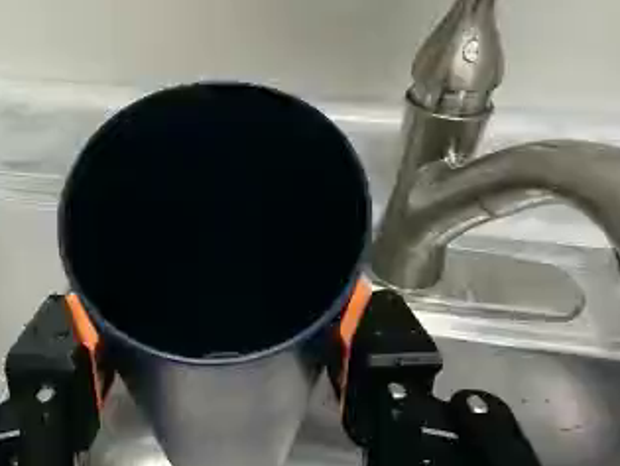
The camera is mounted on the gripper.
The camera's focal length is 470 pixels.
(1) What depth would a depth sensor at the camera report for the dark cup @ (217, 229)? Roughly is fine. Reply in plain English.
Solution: Estimated at 18 cm.
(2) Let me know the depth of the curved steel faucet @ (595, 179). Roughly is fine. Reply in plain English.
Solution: Somewhere near 17 cm.
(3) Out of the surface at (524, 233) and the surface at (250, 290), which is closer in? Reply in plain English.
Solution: It's the surface at (250, 290).
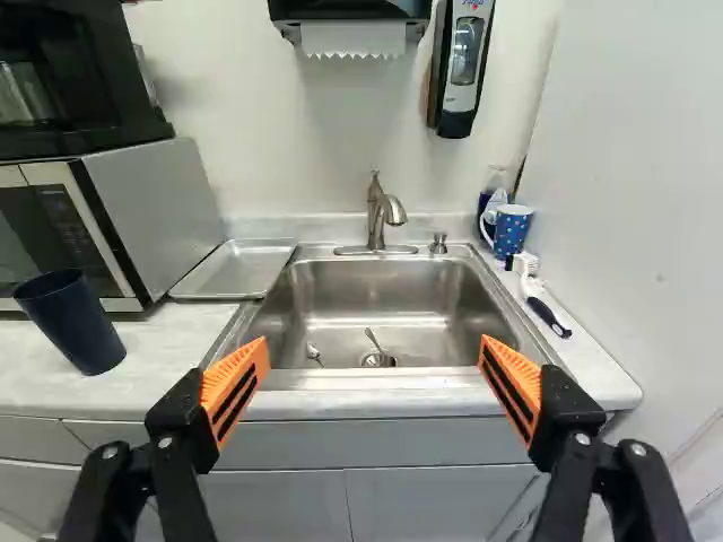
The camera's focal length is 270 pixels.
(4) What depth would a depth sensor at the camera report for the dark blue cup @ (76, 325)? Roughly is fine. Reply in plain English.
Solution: Estimated at 38 cm.
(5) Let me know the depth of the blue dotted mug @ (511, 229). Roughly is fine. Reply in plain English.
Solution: Somewhere near 66 cm.
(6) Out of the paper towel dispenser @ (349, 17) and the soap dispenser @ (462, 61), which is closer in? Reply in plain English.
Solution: It's the paper towel dispenser.
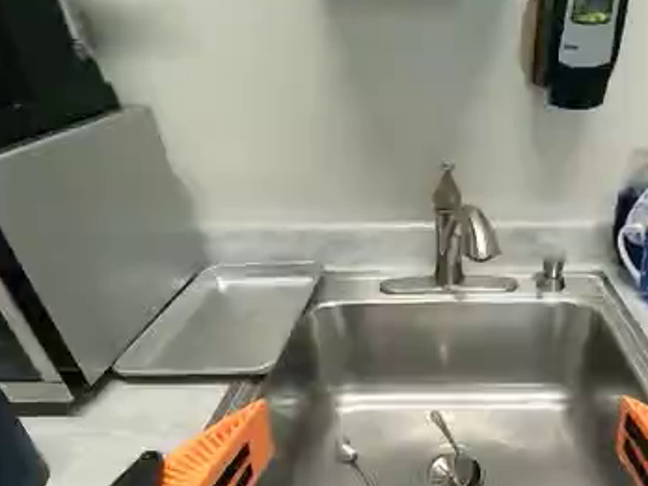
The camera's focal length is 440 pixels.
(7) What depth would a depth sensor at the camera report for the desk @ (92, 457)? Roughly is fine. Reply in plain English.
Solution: Estimated at 55 cm.
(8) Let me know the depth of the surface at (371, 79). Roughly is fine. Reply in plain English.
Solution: Somewhere near 76 cm.
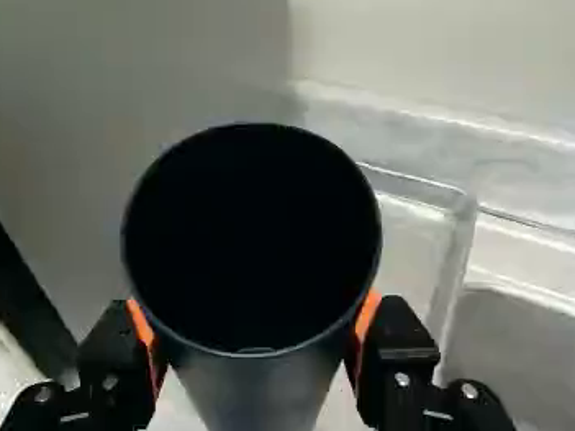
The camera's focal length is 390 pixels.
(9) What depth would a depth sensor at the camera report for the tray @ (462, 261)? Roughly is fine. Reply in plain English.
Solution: Estimated at 38 cm.
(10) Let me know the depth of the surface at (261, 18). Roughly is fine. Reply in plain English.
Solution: Somewhere near 35 cm.
